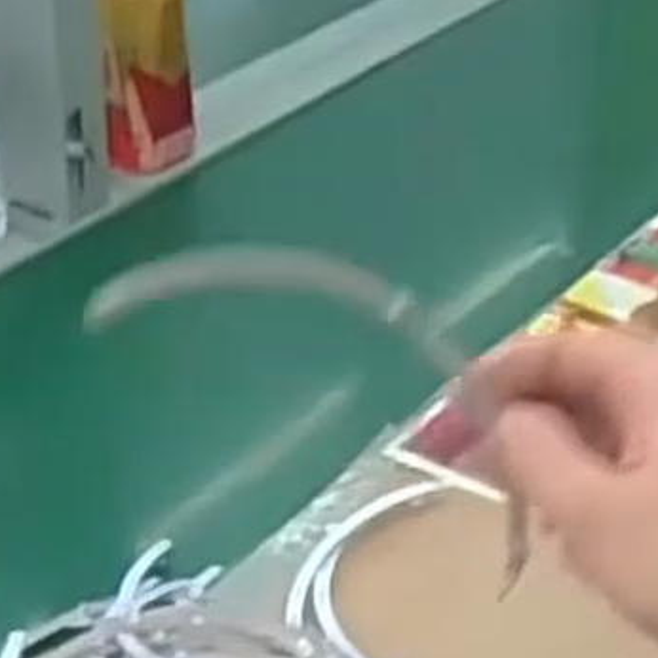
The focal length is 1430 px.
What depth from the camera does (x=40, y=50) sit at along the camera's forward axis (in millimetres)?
926

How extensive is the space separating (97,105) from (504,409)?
58.8 centimetres

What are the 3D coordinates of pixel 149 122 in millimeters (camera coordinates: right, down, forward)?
(-129, -145, 1039)

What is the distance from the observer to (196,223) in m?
1.118

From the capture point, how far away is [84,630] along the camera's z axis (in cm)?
62.7

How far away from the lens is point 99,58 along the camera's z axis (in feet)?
3.202

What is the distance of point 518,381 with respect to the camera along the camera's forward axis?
17.62 inches

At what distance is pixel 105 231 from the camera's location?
1.056 m

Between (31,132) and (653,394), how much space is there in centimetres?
62.8

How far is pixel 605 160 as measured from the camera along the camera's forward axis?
81.61 inches

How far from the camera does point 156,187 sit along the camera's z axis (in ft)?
3.503

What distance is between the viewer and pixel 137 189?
105.3cm

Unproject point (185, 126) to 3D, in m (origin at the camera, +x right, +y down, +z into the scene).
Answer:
(-0.106, -0.146, 1.069)

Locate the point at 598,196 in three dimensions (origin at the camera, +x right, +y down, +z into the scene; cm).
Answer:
(37.7, -18.1, 208.3)
